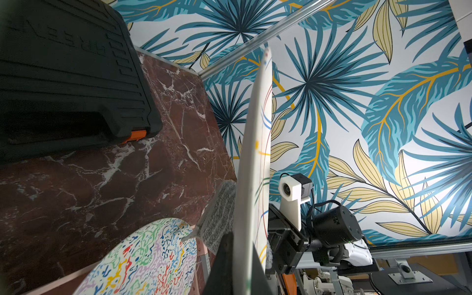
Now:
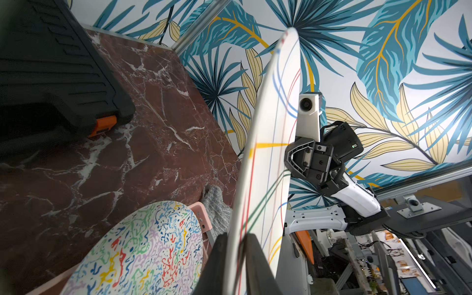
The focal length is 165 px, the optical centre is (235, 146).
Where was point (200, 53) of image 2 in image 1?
[222, 83]
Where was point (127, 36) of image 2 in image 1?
[164, 59]
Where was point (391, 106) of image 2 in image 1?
[390, 168]
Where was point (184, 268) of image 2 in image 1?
[174, 289]
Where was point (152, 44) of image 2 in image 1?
[183, 68]
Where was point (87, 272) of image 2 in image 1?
[99, 274]
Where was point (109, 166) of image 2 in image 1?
[128, 173]
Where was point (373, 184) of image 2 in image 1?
[366, 240]
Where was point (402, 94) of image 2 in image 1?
[401, 159]
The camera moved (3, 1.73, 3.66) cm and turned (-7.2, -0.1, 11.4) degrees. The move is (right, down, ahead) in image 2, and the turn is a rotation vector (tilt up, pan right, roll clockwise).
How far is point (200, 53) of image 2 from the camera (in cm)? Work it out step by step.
In image 1: (222, 83)
Lens distortion: small, but non-square pixels can throw off triangulation
Depth by eye ≈ 78.3 cm
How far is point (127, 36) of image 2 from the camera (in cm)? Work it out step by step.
In image 1: (164, 59)
Lens distortion: small, but non-square pixels can throw off triangulation
Depth by eye ≈ 55.8 cm
